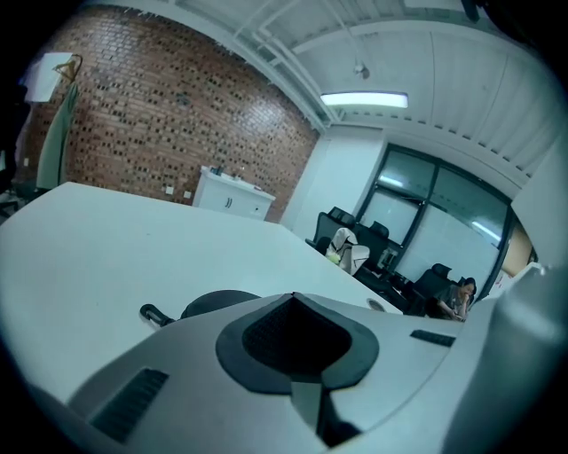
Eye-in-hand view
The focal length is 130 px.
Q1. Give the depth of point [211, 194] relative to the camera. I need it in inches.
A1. 53.9

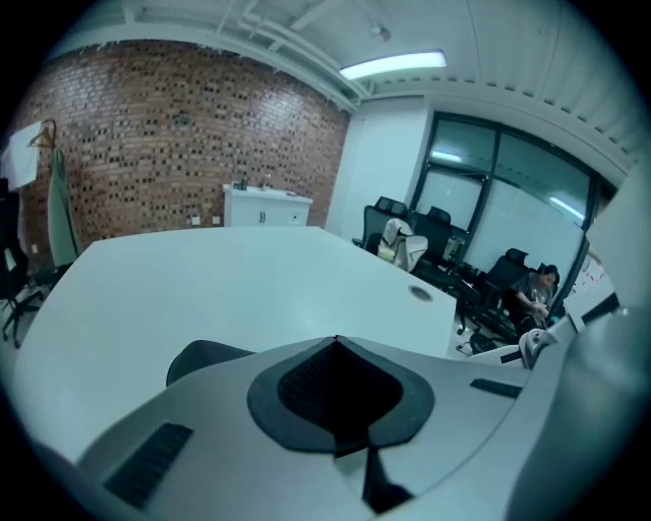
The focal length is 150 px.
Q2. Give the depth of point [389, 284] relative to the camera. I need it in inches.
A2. 14.0

